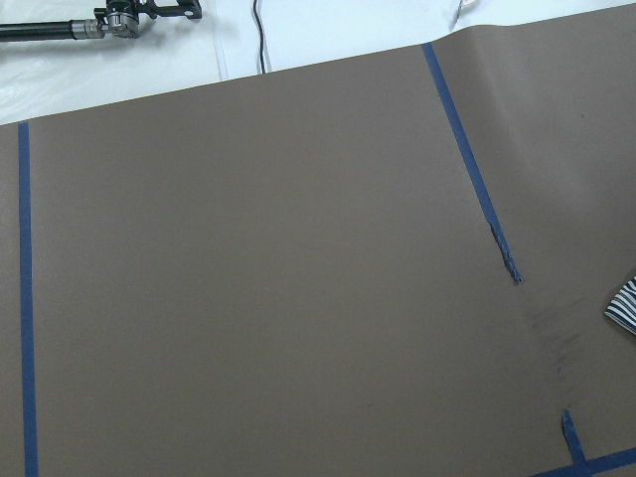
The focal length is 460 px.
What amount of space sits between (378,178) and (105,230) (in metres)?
0.246

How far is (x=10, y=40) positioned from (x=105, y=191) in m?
0.319

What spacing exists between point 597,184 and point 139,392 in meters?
0.431

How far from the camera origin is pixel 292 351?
37.3cm

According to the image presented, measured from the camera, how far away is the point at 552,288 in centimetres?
38.6

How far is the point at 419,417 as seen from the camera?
14.02 inches

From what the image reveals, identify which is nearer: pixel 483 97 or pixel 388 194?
pixel 388 194

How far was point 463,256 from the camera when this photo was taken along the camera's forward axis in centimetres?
39.6

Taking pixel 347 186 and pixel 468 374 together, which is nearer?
pixel 468 374

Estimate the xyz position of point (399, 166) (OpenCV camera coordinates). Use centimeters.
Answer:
(7.5, -6.8, 42.3)

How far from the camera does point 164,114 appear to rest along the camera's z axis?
0.443m

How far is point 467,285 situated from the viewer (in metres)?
0.388

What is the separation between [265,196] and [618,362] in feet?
1.054

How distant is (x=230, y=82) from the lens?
1.486ft

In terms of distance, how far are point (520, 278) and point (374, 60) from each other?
25.1cm

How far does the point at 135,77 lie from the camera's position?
0.575 m

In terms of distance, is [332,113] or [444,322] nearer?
[444,322]

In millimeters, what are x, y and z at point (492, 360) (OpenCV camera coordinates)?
(139, 95, 369)

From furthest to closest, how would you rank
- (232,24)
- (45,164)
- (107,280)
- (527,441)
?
(232,24)
(45,164)
(107,280)
(527,441)

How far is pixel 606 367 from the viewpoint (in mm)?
366

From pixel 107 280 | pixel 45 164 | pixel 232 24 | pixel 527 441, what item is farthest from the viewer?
pixel 232 24

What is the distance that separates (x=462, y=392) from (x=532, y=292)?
4.03 inches

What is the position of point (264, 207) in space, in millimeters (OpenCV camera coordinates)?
(-48, -30, 412)
